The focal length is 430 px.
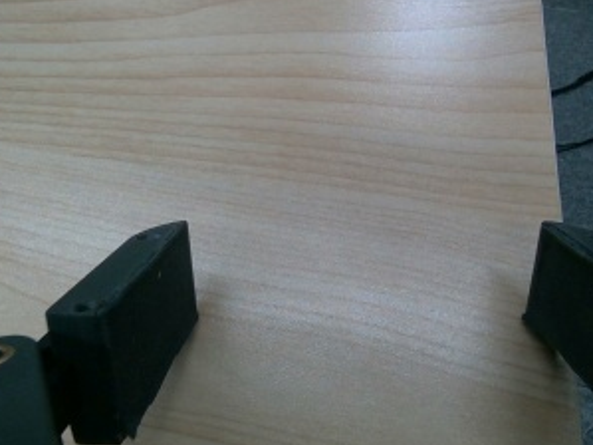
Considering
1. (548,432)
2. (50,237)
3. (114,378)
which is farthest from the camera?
(50,237)

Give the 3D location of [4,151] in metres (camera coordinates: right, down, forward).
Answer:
(-0.085, -0.021, 0.131)

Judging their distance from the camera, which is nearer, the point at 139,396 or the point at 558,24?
the point at 139,396

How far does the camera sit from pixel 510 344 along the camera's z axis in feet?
0.31

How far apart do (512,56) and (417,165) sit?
0.06 metres

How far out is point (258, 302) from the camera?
0.10 metres

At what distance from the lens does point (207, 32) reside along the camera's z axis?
0.15 meters

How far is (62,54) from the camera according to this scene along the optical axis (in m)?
0.15

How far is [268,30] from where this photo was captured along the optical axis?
0.490 ft

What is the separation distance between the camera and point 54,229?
0.12m

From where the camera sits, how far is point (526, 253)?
10.4 cm

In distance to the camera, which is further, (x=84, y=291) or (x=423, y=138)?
(x=423, y=138)

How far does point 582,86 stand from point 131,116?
4.276 feet

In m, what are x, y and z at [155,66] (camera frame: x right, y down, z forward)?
(-0.046, -0.051, 0.145)

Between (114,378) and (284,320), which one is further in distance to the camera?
(284,320)

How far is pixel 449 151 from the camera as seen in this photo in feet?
0.40

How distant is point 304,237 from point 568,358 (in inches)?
2.49

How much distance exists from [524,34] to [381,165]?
0.08 meters

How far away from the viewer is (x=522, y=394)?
8.9 centimetres

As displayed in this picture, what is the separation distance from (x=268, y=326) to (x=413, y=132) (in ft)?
0.23

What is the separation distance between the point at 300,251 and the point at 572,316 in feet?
0.20

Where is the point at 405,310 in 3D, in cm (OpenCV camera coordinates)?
(2.6, 2.1, 10.0)

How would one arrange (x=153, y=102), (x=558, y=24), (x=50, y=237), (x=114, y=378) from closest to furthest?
(x=114, y=378)
(x=50, y=237)
(x=153, y=102)
(x=558, y=24)
